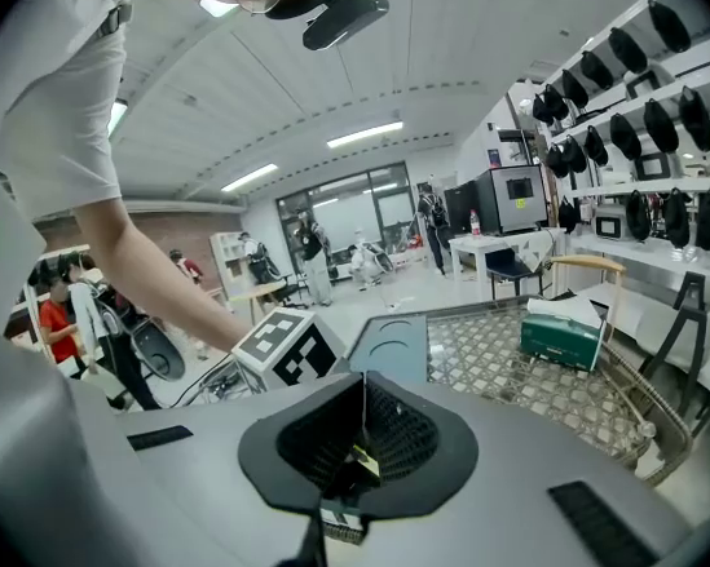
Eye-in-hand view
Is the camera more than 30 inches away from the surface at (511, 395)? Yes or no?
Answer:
no
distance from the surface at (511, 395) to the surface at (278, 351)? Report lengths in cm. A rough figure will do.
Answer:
Just about 39 centimeters.
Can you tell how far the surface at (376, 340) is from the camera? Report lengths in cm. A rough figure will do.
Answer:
44 centimeters or so.
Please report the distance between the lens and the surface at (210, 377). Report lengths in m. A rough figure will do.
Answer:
Somewhere near 1.54 meters.
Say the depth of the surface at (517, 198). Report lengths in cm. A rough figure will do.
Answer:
Approximately 103 centimeters.
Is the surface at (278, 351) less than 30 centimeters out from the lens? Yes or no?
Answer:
yes
